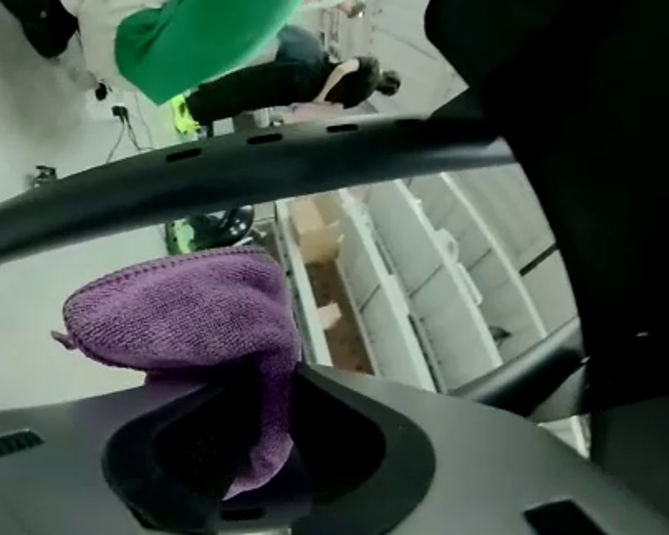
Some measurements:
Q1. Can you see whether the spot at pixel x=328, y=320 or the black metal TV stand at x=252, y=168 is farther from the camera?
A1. the spot at pixel x=328, y=320

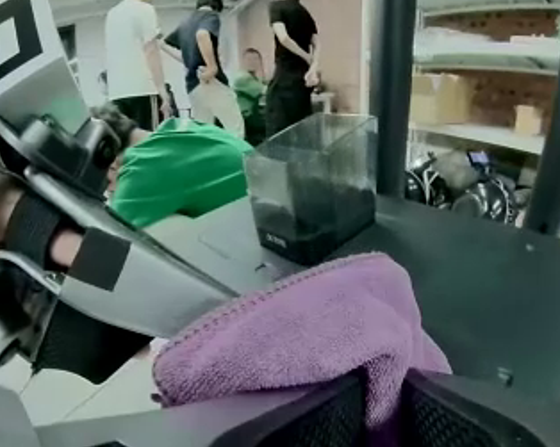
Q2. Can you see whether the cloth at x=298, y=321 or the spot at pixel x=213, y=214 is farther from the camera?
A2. the spot at pixel x=213, y=214

